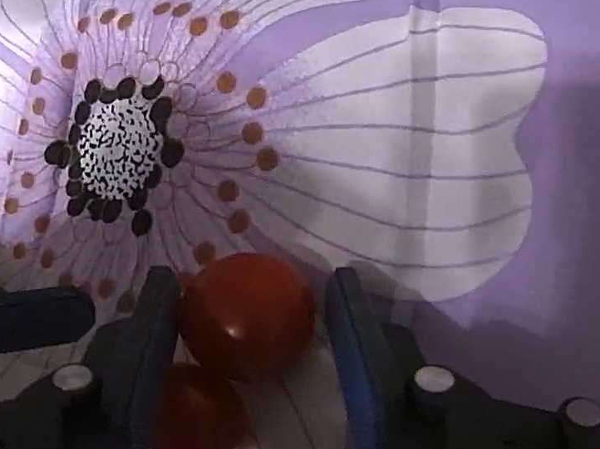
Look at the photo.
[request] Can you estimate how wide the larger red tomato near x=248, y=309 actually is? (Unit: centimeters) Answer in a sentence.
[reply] The real-world width of the larger red tomato near x=248, y=309 is close to 3.1 centimetres.
